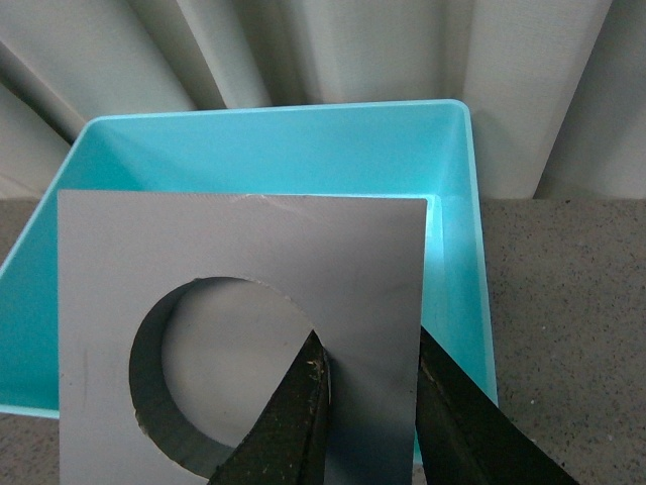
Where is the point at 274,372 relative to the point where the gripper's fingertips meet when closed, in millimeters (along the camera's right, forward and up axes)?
(-20, 2, -9)

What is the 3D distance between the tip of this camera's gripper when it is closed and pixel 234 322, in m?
0.031

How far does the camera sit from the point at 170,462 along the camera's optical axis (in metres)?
0.096

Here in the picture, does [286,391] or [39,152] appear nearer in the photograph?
[286,391]

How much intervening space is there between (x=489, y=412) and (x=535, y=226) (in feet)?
1.030

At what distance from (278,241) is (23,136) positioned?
1.291ft

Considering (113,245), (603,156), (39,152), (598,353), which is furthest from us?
(39,152)

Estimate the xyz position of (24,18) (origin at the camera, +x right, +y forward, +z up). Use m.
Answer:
(-0.197, 0.263, 0.151)

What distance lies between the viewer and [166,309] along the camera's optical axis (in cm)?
10.0

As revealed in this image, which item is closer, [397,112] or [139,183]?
[397,112]

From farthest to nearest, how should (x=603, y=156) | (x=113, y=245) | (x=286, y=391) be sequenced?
1. (x=603, y=156)
2. (x=113, y=245)
3. (x=286, y=391)

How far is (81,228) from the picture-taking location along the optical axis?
3.73 inches

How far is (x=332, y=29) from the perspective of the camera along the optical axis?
0.262 m

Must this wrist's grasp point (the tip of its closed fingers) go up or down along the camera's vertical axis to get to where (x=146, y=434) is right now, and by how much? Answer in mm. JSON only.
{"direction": "down", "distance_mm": 23}

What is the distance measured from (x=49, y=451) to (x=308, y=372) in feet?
1.106

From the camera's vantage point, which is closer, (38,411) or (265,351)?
(265,351)

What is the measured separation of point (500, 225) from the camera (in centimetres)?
34.6

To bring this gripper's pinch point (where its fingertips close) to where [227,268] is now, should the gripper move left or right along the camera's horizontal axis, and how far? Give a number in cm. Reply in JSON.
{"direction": "left", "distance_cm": 3.0}

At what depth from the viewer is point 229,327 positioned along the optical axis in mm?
103

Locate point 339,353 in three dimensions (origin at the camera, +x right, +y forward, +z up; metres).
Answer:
(0.003, 0.087, -0.023)

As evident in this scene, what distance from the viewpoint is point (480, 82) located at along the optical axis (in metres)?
0.283

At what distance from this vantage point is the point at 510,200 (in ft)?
1.174

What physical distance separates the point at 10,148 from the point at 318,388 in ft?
1.388

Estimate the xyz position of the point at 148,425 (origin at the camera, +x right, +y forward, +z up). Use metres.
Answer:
(-0.043, 0.098, -0.044)

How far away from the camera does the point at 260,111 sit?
0.316 m

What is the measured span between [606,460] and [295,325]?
262mm

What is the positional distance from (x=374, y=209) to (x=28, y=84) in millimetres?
395
